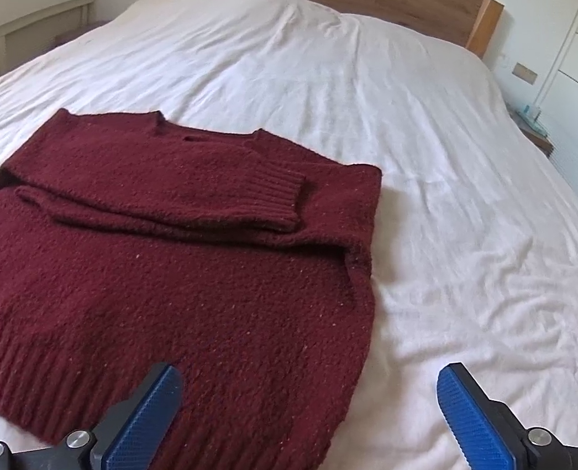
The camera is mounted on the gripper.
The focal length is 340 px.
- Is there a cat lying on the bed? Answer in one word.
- No
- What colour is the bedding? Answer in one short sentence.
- The bedding is white.
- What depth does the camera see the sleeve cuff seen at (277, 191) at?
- 37.4 centimeters
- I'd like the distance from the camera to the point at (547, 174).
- 71.1 centimeters
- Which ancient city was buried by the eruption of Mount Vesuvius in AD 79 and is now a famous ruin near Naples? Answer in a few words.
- The city of Pompeii
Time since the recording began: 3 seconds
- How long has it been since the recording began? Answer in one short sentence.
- It has been 3 seconds since the recording began.
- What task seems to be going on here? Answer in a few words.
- Folding a sweater
